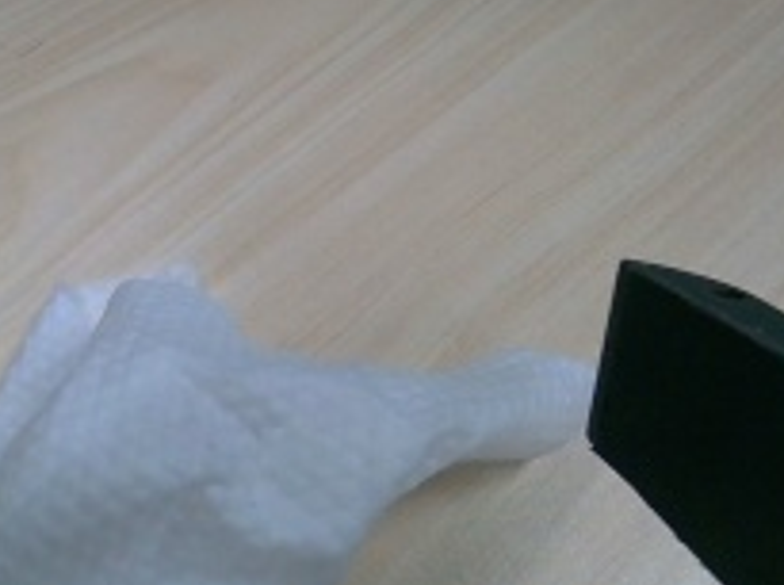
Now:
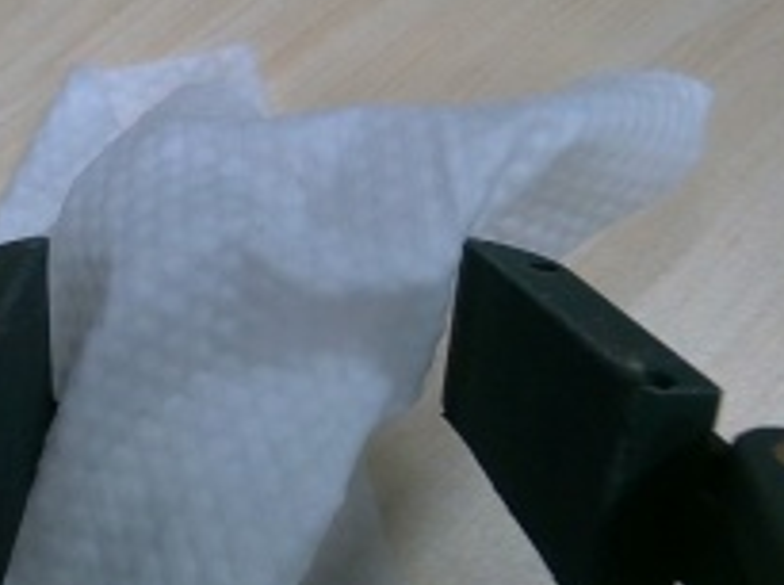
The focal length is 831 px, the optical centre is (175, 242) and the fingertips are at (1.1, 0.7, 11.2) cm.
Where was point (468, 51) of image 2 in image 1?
[376, 261]
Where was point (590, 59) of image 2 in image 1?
[479, 266]
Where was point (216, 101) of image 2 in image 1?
[166, 311]
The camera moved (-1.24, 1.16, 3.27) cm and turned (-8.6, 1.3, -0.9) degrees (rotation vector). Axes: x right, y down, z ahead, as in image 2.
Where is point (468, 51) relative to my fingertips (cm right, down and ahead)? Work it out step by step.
In image 1: (376, 261)
Lens distortion: small
Corrected for the turn = (376, 261) rotated by (8.6, -1.3, 0.9) degrees = (358, 139)
Disparity in x = 358 − 468 = -110 px
Pixels from centre = 358 − 175 = 183 px
Depth = (focal length × move right − pixels from centre × move ahead) ÷ disparity = (831 × (-1.24) − 183 × 3.27) ÷ (-110) = (-1030.44 − 598.41) ÷ (-110) = -1628.85 ÷ (-110) = 14.8 cm
Right of the camera = (x − centre x) × depth ÷ focal length = (468 − 175) × 14.8 ÷ 831 = 5.2 cm
Down from the camera = (y − centre y) × depth ÷ focal length = (51 − 242) × 14.8 ÷ 831 = -3.4 cm
Offset = (right, down, depth) − fingertips = (5.2, -3.4, 14.8) − (1.1, 0.7, 11.2) = (4.1, -4.1, 3.6) cm
Between the fingers? no
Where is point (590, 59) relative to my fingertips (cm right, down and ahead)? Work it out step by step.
In image 1: (479, 266)
Lens distortion: small
Corrected for the turn = (479, 266) rotated by (8.6, -1.3, 0.9) degrees = (460, 146)
Disparity in x = 460 − 590 = -130 px
Pixels from centre = 460 − 175 = 285 px
Depth = (focal length × move right − pixels from centre × move ahead) ÷ disparity = (831 × (-1.24) − 285 × 3.27) ÷ (-130) = (-1030.44 − 931.95) ÷ (-130) = -1962.39 ÷ (-130) = 15.1 cm
Right of the camera = (x − centre x) × depth ÷ focal length = (590 − 175) × 15.1 ÷ 831 = 7.5 cm
Down from the camera = (y − centre y) × depth ÷ focal length = (59 − 242) × 15.1 ÷ 831 = -3.3 cm
Offset = (right, down, depth) − fingertips = (7.5, -3.3, 15.1) − (1.1, 0.7, 11.2) = (6.4, -4.0, 3.9) cm
Between the fingers? no
